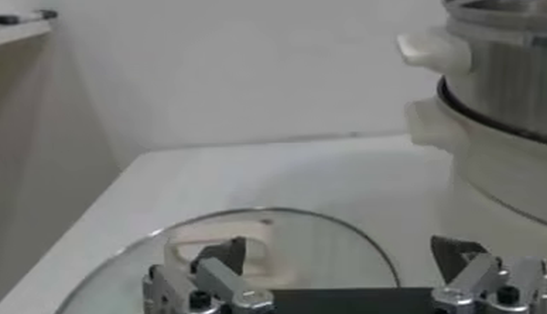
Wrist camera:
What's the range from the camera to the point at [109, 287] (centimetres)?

43.5 centimetres

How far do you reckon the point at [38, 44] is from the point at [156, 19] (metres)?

0.177 metres

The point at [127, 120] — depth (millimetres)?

718 millimetres

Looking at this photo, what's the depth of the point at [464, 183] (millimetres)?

344 millimetres

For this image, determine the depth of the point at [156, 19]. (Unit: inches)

25.6 inches

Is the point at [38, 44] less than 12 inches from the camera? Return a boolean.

false

